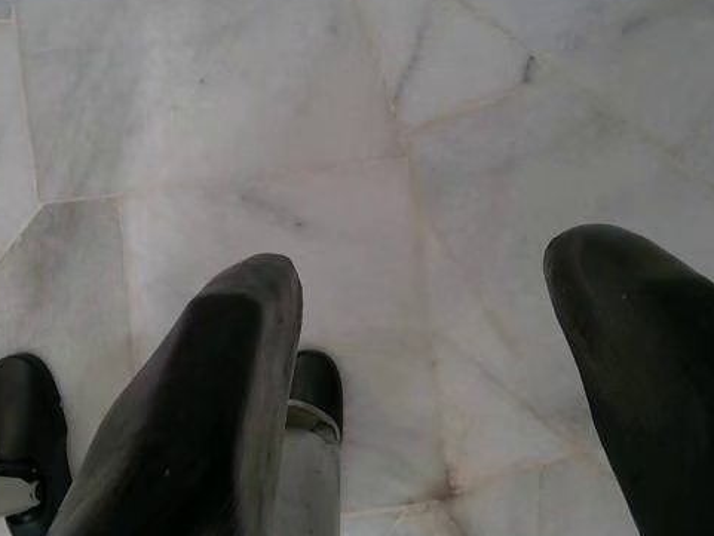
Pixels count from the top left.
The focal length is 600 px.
Find the depth of the spot at x=486, y=278.
=> 65 centimeters
Tell me whether the spot at x=673, y=61 is closer to the camera than the spot at x=597, y=420. Yes or no?
=> no
is the spot at x=17, y=88 further away than 80 centimeters from cam
Yes or no?
=> no
